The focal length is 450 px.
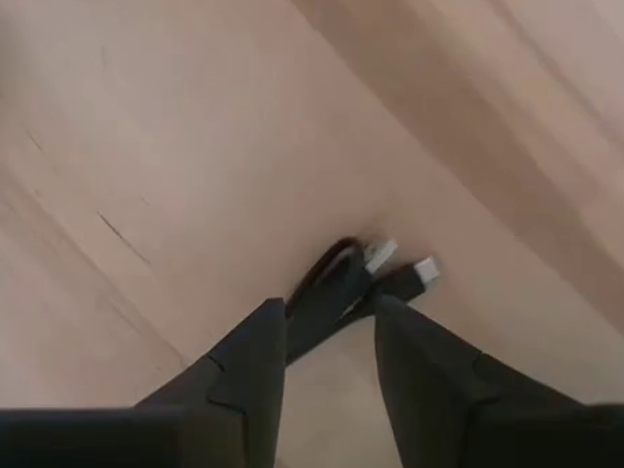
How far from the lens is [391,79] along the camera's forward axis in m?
0.15

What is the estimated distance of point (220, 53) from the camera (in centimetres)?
14.9

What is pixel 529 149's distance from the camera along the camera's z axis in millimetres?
157

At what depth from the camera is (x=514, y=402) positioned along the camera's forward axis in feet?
0.20

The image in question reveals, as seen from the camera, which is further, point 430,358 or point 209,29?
point 209,29

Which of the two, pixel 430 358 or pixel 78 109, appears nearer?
pixel 430 358

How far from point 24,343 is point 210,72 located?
0.12 meters

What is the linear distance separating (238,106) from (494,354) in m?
0.13

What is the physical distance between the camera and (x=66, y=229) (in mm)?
155

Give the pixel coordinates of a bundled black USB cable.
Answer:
[338,282]

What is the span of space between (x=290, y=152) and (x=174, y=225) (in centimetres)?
4.8

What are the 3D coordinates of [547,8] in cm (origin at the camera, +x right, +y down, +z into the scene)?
(7.7, -7.4, 15.1)

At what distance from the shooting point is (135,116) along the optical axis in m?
0.15

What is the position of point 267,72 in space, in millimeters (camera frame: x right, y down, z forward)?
(-15, -54, 151)

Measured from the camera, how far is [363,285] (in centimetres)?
15.0

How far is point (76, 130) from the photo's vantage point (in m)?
0.15

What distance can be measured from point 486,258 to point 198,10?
130 mm
